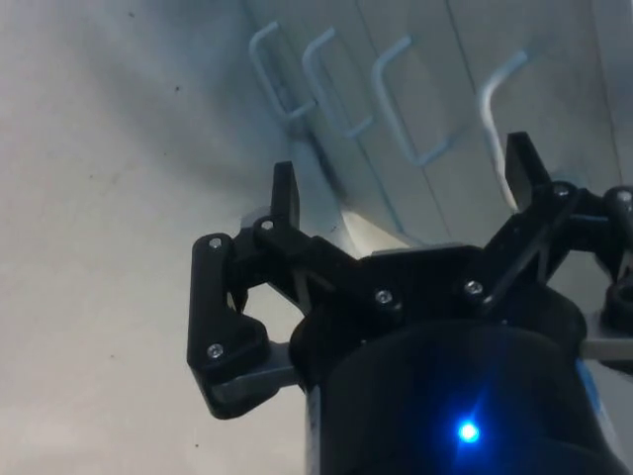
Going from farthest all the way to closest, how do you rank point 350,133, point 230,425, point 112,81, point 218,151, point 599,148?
point 230,425, point 218,151, point 112,81, point 350,133, point 599,148

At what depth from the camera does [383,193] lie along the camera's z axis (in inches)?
18.77

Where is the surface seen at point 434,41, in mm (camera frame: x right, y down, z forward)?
(55, -98, 287)

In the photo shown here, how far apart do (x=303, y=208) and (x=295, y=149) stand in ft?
0.182

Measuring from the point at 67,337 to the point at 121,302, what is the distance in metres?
0.050

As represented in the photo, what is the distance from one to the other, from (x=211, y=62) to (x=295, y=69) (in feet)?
0.218

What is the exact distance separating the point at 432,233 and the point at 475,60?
0.636 ft

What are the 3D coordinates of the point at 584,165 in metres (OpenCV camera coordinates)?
(0.112, -0.035, 0.255)

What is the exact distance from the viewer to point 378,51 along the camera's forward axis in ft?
1.106

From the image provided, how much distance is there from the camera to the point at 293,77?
46.4cm

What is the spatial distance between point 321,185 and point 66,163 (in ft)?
0.703

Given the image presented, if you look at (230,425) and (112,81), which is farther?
(230,425)

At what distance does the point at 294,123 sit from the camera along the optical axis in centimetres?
51.5

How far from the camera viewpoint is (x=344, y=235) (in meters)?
0.577

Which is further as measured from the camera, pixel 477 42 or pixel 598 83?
pixel 477 42

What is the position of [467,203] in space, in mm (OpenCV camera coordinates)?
(91, -27, 368)

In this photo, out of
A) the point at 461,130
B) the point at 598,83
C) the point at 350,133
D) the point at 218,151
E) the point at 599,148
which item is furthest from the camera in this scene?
the point at 218,151

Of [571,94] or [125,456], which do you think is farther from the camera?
[125,456]

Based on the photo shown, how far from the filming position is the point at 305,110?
462mm

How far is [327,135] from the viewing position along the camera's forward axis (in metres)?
0.495

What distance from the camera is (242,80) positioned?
48.0 centimetres

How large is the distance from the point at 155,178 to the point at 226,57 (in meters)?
0.109

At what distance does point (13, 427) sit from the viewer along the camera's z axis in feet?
1.639
